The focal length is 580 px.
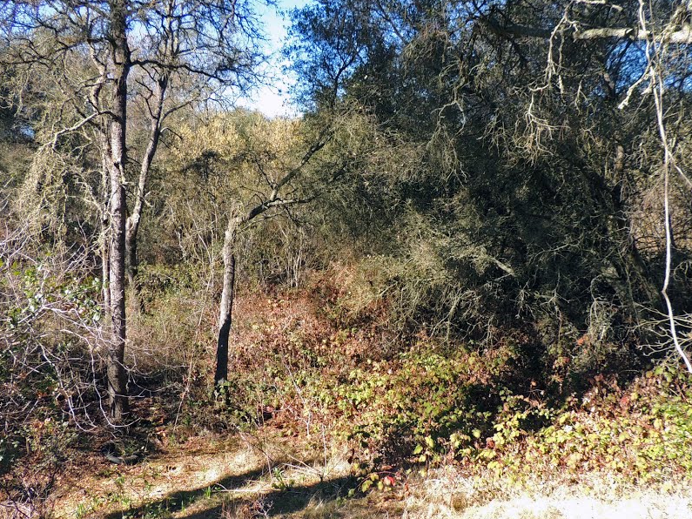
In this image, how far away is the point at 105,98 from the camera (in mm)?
10038

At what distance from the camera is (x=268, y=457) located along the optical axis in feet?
26.5

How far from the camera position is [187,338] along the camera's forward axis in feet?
36.4

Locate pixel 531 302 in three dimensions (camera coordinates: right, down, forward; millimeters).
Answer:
(3145, 732, 9832)

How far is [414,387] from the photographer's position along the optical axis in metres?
8.97

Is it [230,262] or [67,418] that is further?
[230,262]

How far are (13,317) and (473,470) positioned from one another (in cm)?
576

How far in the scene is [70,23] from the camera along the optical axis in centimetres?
821

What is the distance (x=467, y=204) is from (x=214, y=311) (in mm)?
5713

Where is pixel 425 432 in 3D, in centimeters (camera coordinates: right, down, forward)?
(113, 245, 820)

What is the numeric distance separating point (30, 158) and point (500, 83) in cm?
1028

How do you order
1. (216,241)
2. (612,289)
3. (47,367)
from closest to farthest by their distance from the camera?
(47,367) < (612,289) < (216,241)

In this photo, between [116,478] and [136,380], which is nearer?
[116,478]

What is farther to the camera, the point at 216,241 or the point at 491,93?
the point at 216,241

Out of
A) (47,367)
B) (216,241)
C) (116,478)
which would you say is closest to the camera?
(47,367)

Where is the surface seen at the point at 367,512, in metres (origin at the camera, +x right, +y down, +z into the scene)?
(0.26, 2.99, 6.81)

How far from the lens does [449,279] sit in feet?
31.1

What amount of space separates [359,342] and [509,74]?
17.7ft

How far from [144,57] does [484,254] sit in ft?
20.2

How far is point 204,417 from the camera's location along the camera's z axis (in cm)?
938

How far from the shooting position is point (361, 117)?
32.7 ft

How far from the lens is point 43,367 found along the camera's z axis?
21.5 feet

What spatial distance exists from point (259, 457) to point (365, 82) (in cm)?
644
